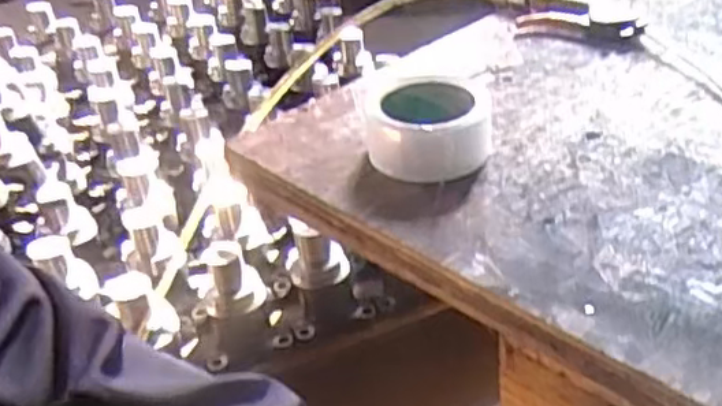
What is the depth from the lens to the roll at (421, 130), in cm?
66.5
